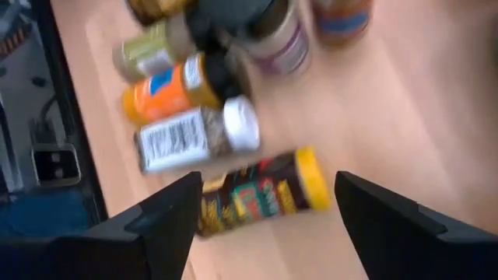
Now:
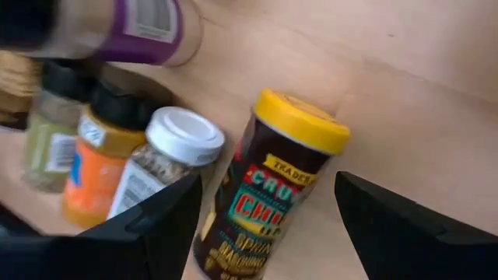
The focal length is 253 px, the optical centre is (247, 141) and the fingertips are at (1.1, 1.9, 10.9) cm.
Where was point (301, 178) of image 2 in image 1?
[288, 206]
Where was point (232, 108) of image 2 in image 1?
[278, 133]
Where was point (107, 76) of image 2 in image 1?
[230, 53]
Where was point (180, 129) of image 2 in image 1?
[245, 120]
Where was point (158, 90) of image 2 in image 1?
[244, 80]
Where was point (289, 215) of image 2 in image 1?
[263, 218]
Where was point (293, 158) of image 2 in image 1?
[295, 194]
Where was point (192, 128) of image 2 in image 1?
[250, 125]
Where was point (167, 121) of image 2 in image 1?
[242, 110]
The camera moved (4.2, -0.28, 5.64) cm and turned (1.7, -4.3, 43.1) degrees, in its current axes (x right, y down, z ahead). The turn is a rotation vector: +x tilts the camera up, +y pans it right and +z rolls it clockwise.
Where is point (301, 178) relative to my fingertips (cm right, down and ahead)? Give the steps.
In image 1: (288, 206)
Lens distortion: small
With the camera's turn undone = (288, 206) rotated by (-1.7, 4.3, -43.1) degrees = (344, 161)
Disparity in x = 344 - 301 = 43 px
Pixels from centre = 344 - 247 = 97 px
Depth = (focal length * move right - pixels from centre * move ahead) / disparity = (253 * 4.2 - 97 * 5.64) / 43 = (1062.6 - 547.08) / 43 = 515.52 / 43 = 12.0 cm
Right of the camera = (x - centre x) * depth / focal length = (301 - 247) * 12.0 / 253 = 2.6 cm
Down from the camera = (y - centre y) * depth / focal length = (178 - 141) * 12.0 / 253 = 1.8 cm
From the fingertips = (right, down, depth) - fingertips = (2.6, 1.8, 12.0) - (1.1, 1.9, 10.9) = (1.5, -0.1, 1.1) cm
Between the fingers? maybe
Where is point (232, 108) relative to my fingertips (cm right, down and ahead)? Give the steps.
In image 1: (278, 133)
Lens distortion: small
With the camera's turn undone = (278, 133) rotated by (-1.7, 4.3, -43.1) degrees = (284, 114)
Disparity in x = 284 - 232 = 52 px
Pixels from centre = 284 - 247 = 37 px
Depth = (focal length * move right - pixels from centre * move ahead) / disparity = (253 * 4.2 - 37 * 5.64) / 52 = (1062.6 - 208.68) / 52 = 853.92 / 52 = 16.4 cm
Right of the camera = (x - centre x) * depth / focal length = (232 - 247) * 16.4 / 253 = -1.0 cm
Down from the camera = (y - centre y) * depth / focal length = (108 - 141) * 16.4 / 253 = -2.1 cm
From the fingertips = (right, down, depth) - fingertips = (-1.0, -2.1, 16.4) - (1.1, 1.9, 10.9) = (-2.1, -4.0, 5.5) cm
Between the fingers? no
